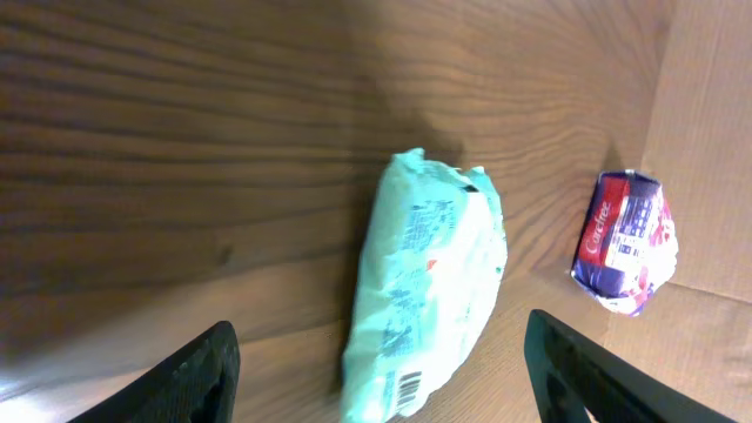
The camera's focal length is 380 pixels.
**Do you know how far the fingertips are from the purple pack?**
36.5 centimeters

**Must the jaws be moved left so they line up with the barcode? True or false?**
false

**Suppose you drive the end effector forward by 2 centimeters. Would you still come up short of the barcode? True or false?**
true

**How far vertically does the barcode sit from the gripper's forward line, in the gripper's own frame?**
down: 4.7 centimeters

